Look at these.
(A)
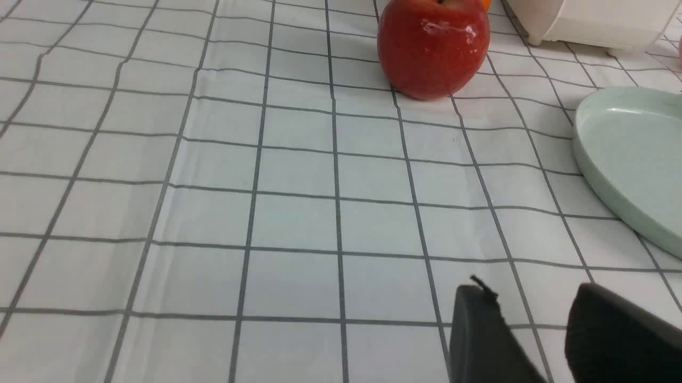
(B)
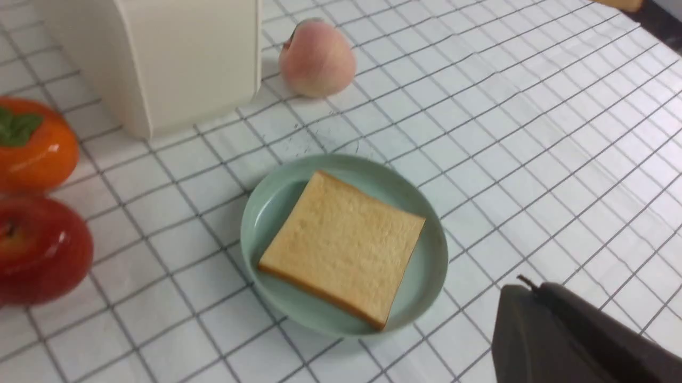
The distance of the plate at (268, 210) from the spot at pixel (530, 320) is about 358 mm.
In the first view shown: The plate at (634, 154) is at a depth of 361 mm.
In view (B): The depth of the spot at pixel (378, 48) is 622 mm.
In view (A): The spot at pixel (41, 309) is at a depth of 206 mm.
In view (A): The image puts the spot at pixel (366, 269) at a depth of 250 mm.
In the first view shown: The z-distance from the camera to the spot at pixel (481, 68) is 421 mm.
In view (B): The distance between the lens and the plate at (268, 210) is 440 mm.
